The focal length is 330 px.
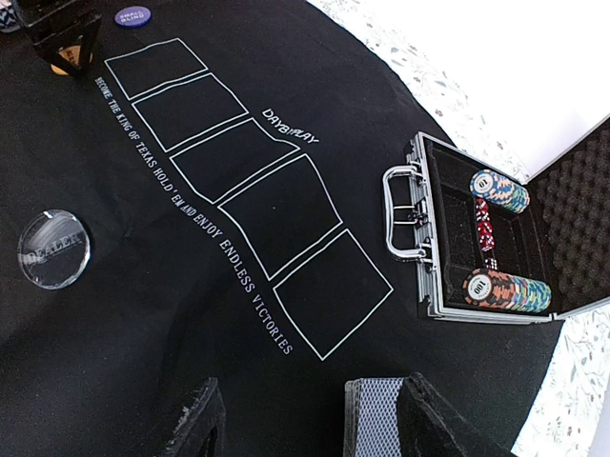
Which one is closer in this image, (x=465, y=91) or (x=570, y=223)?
(x=570, y=223)

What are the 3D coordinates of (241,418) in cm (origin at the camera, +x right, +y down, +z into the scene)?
(-4.5, 13.2, 19.4)

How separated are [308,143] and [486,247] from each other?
232 millimetres

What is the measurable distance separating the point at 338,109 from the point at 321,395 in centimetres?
29.3

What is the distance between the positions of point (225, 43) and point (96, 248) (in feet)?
0.913

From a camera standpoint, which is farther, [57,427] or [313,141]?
[313,141]

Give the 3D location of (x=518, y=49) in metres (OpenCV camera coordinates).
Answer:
(0.350, -0.295, 0.403)

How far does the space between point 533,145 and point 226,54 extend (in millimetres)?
517

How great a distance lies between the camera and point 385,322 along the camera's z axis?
265mm

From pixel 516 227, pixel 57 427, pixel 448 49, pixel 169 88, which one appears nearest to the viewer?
pixel 57 427

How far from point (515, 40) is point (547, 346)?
18.70 inches

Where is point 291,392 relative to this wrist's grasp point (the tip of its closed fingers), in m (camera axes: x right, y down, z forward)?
(-0.013, 0.068, 0.121)

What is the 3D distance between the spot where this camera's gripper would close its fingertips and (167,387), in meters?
0.143

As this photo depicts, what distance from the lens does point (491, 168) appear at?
38.1 cm

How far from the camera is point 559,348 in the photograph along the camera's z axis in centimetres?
34.7

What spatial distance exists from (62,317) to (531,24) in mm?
684

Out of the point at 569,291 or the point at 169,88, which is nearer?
the point at 169,88

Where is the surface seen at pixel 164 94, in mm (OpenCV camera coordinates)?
(-139, -129, 279)

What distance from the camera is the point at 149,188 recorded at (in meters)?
0.237

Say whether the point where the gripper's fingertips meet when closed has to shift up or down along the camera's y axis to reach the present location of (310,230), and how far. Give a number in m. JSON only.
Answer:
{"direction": "up", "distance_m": 0.049}

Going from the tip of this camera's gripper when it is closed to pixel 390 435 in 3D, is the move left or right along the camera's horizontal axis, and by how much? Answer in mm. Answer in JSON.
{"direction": "right", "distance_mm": 60}

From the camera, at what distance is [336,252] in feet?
0.903

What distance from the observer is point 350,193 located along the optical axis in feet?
1.008

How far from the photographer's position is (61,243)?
193 mm

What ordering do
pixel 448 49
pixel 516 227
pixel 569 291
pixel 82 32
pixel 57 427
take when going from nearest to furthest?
pixel 57 427
pixel 82 32
pixel 569 291
pixel 516 227
pixel 448 49

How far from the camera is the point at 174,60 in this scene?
0.992ft

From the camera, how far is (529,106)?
0.441 metres
